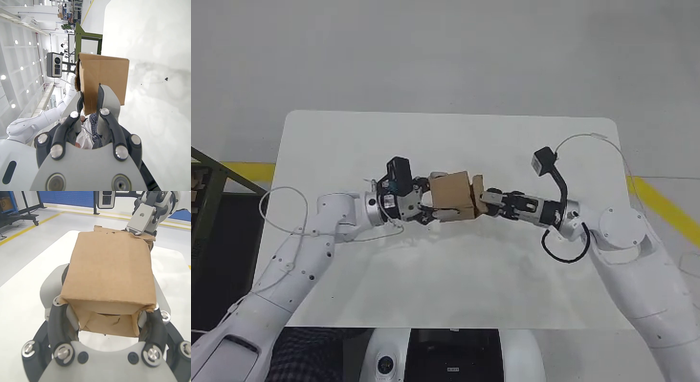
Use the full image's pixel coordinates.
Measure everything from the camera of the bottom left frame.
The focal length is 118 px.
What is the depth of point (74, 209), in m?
3.036
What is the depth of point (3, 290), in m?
0.307
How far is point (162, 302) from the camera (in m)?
0.101
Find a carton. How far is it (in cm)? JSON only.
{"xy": [109, 273], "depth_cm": 10.0}
